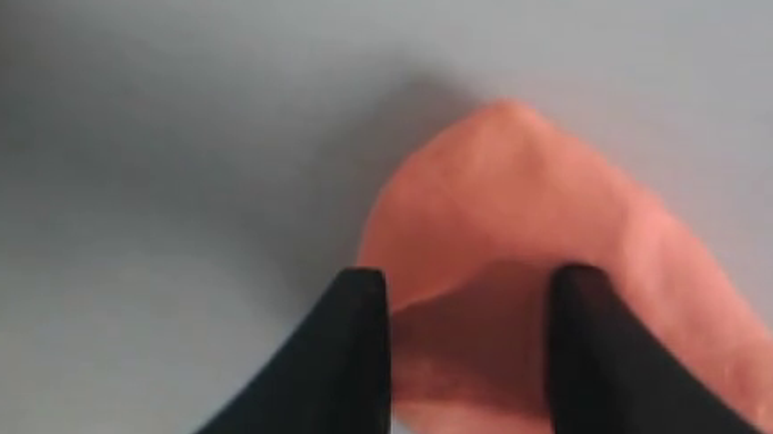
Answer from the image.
- Lateral shift needed to align the end effector with the clay near (506, 202)? Give it in millimeters.
- right: 5mm
- Which one, up or down in the camera frame, makes the tool point straight at the clay near (506, 202)?
Options: down | up
- up
- How far in front of the end effector tip, along its axis, is the clay near (506, 202)? Give it in millimeters.
- 5mm
